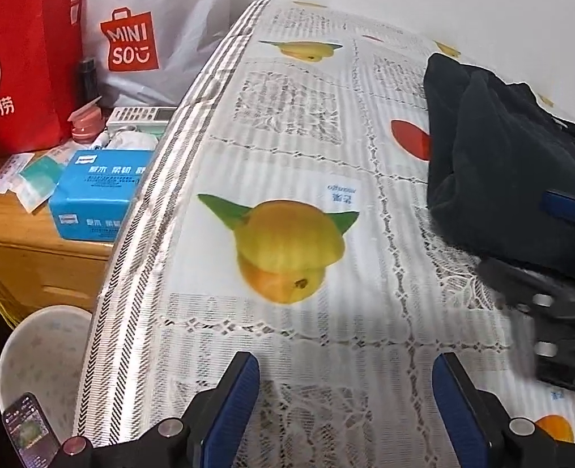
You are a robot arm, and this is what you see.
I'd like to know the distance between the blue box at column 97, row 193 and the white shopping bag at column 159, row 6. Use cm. 26.4cm
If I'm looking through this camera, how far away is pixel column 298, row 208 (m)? 0.185m
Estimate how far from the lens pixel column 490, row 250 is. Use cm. 18.1cm
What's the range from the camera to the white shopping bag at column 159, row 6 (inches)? 14.6in
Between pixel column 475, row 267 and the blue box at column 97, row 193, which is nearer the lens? pixel column 475, row 267
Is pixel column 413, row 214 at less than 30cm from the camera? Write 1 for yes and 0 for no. 1
